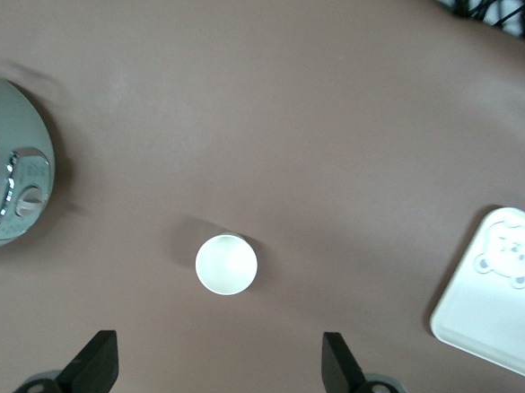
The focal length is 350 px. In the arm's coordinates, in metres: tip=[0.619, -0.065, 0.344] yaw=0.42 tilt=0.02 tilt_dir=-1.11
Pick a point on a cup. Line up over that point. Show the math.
Cup: at (227, 264)
Where the gripper would land: (233, 245)
Gap right in the picture ≈ -0.009 m
Gap up in the picture ≈ -0.027 m
Picture right, in the arm's axes = (cos(yaw), sin(yaw)) = (cos(0.42), sin(0.42)) = (0.913, 0.408)
Picture up, in the arm's axes = (-sin(yaw), cos(yaw)) = (-0.408, 0.913)
Move = gap right × picture right + gap up × picture up = -0.009 × (0.913, 0.408) + (-0.027) × (-0.408, 0.913) = (0.003, -0.028) m
Target = tip + move = (0.619, -0.065) + (0.003, -0.028) = (0.622, -0.093) m
Length of the move = √(0.003² + (-0.028)²) = 0.028 m
Lined up already (within 0.02 m)? 0.028 ≥ 0.02, so no
